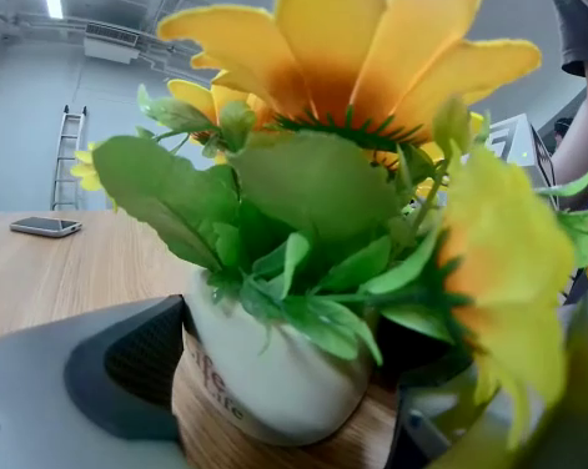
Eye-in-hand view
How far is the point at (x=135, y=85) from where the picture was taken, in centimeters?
215.5
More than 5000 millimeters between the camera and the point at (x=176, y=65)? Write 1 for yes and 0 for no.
0
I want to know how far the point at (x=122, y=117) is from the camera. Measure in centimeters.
223.9
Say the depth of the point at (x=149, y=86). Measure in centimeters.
234.6
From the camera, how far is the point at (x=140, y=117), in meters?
2.472
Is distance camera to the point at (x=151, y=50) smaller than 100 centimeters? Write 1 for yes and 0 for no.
0
